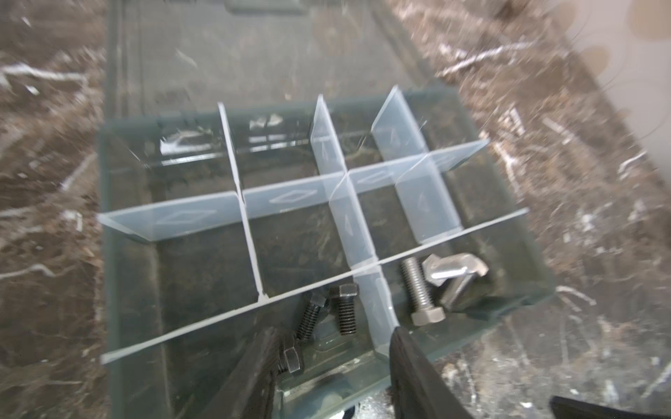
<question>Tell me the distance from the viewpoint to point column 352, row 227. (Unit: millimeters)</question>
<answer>about 176 millimeters</answer>
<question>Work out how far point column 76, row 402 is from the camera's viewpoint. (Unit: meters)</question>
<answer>about 0.142 meters</answer>
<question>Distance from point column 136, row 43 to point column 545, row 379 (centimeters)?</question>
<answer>about 48.6 centimeters</answer>
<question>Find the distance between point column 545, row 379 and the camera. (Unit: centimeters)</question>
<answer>about 21.5 centimeters</answer>
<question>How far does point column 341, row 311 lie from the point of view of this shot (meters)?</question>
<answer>about 0.177 meters</answer>
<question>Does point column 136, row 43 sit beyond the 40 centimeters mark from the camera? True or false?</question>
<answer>false</answer>
